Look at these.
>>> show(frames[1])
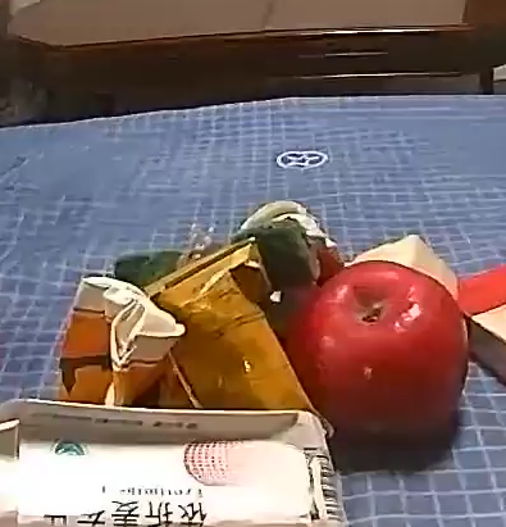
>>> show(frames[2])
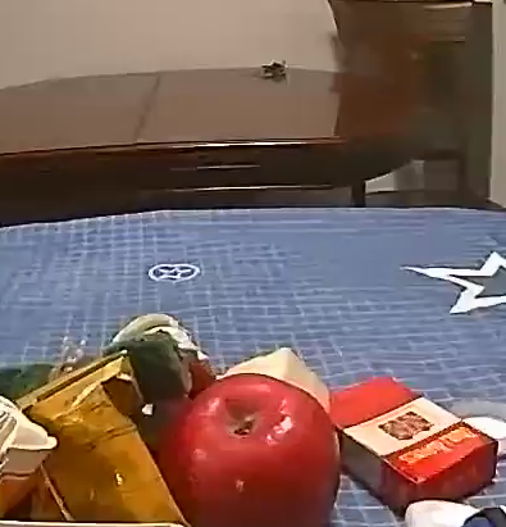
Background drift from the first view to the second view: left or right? left
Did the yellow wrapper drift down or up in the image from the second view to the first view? up
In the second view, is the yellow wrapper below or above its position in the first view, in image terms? below
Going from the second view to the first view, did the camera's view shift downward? yes
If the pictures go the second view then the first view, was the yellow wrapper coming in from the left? yes
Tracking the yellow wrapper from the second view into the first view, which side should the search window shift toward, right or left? right
